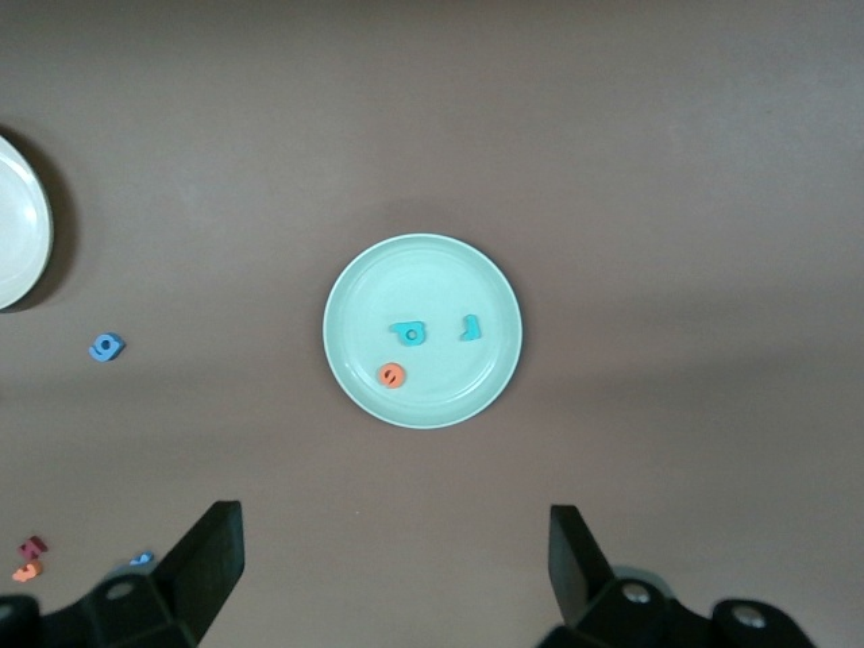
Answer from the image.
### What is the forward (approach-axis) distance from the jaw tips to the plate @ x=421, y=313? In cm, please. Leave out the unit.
38

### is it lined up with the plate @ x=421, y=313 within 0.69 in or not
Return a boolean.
False

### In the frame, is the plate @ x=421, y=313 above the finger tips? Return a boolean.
True

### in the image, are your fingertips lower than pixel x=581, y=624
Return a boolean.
False

